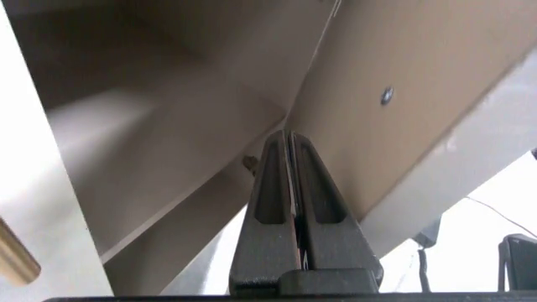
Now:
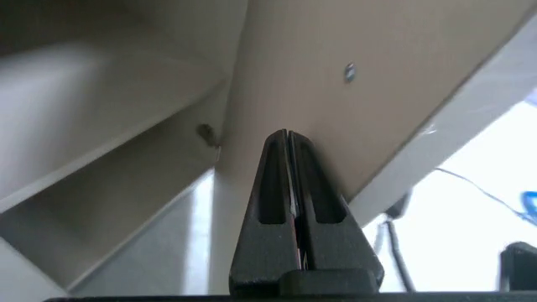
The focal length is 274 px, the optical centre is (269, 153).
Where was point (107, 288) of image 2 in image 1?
out of view
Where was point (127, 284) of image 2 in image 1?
out of view
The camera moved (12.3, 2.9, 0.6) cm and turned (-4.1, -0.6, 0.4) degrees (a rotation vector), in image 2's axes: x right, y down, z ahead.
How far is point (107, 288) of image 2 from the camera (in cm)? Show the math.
Match in image 1: out of view, so can't triangulate
Depth ≈ 58.2 cm
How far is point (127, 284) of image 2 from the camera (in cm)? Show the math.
Match in image 1: out of view, so can't triangulate
Depth ≈ 59.9 cm
